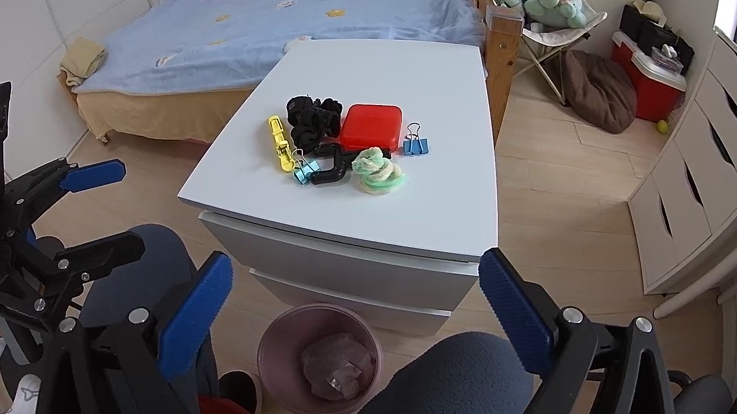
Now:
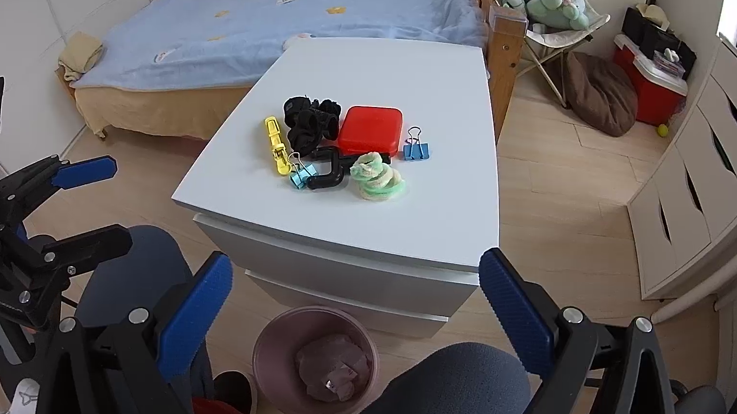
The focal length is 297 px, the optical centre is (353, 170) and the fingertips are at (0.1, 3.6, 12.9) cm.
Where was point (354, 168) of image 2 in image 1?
[355, 162]
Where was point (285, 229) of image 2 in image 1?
[290, 223]
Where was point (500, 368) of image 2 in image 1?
[502, 356]
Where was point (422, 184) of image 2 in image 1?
[422, 178]
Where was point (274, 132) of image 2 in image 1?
[278, 131]
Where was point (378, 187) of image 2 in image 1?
[379, 181]
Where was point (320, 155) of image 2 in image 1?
[322, 152]
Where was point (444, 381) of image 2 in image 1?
[446, 374]
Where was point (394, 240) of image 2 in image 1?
[396, 232]
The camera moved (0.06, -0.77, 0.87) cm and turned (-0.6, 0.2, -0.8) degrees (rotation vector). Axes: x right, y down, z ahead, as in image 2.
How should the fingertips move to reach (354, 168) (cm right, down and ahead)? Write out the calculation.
In image 1: (355, 162)
Lens distortion: small
Corrected for the turn = (355, 162) rotated by (0.6, -0.2, 0.8) degrees = (354, 159)
Shift in y = 159 - 168 = -9 px, too small to triangulate
Depth by eye ~ 25.7 cm
Right of the camera = (x - centre x) * depth / focal length = (354 - 353) * 25.7 / 297 = 0.1 cm
Down from the camera = (y - centre y) * depth / focal length = (168 - 170) * 25.7 / 297 = -0.2 cm
Offset = (right, down, depth) - fingertips = (0.1, -0.2, 25.7) - (0.1, 3.6, 12.9) = (0.0, -3.8, 12.8) cm
Between the fingers? no
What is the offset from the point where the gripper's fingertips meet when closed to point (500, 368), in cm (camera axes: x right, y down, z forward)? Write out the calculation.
In image 1: (502, 356)
Lens distortion: too large to triangulate
Depth by eye ~ 16.8 cm
Right of the camera ~ 11.2 cm
Down from the camera ~ 15.1 cm
Offset = (right, down, depth) - fingertips = (11.2, 15.1, 16.8) - (0.1, 3.6, 12.9) = (11.1, 11.5, 3.9) cm
Between the fingers? no
